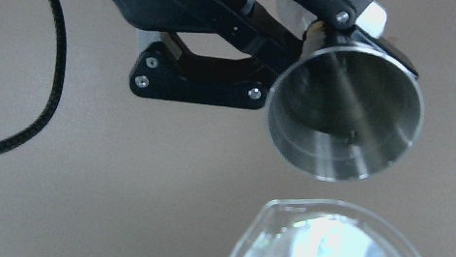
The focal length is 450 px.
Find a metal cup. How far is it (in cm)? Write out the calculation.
Position in the image: (344, 109)
Endpoints: (285, 72), (405, 150)
Size in the image = √((405 - 285)² + (150 - 72)²) = 143 px
Actual size ≈ 5.1 cm
Distance = focal length · actual size / size in the image = 450 · 5.1 / 143 = 16.0 cm
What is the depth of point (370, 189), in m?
0.426
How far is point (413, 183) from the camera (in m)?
0.417
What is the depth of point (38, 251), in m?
0.509
